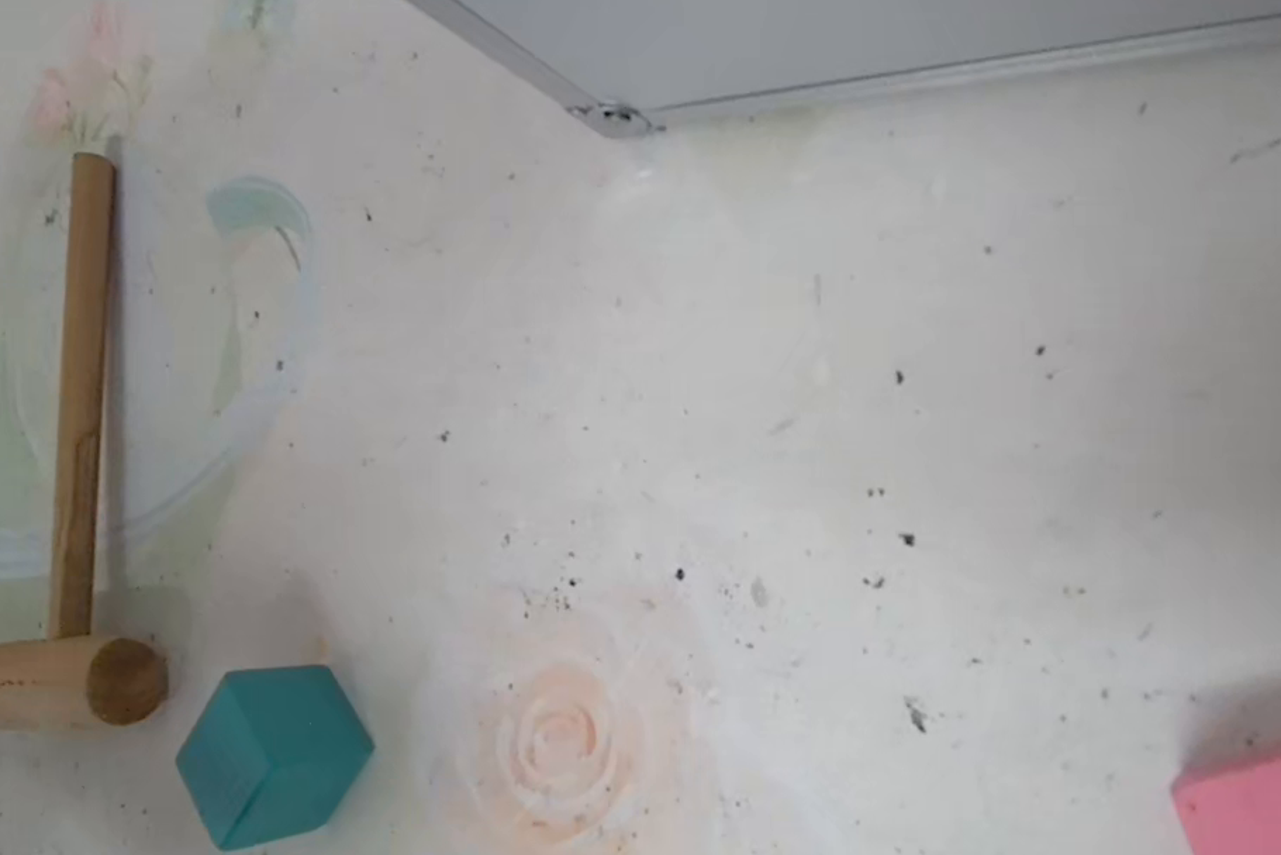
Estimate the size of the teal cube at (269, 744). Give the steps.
Physical size ≈ 4.4 cm
Endpoints: (233, 672), (311, 828)
Apparent size = √((311 − 233)² + (828 − 672)²) = 174 px
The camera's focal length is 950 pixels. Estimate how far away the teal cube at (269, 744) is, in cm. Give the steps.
Distance from the camera = focal length × physical size / apparent size = 950 × 4.4 / 174 = 24.0 cm
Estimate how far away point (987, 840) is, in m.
0.169
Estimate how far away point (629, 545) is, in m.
0.211
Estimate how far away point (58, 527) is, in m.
0.305
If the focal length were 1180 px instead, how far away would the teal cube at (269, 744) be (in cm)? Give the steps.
Distance from the camera = focal length × physical size / apparent size = 1180 × 4.4 / 174 = 29.8 cm
